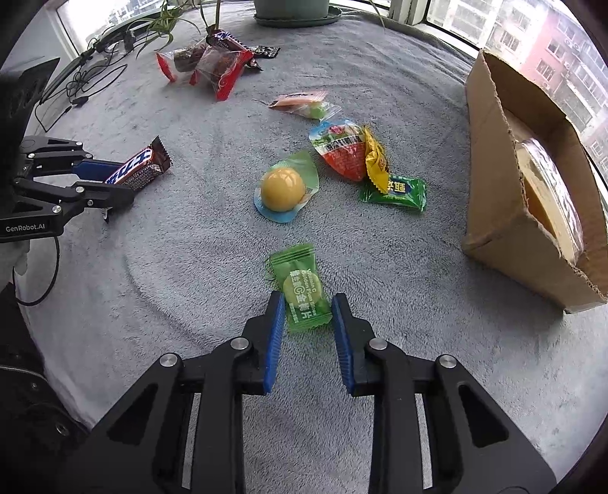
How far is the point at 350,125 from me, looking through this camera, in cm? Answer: roughly 14.8 centimetres
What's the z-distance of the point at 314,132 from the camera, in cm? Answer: roughly 14.6 centimetres
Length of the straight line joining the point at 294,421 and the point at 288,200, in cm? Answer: roughly 12.9 centimetres
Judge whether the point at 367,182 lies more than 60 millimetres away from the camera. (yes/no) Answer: yes
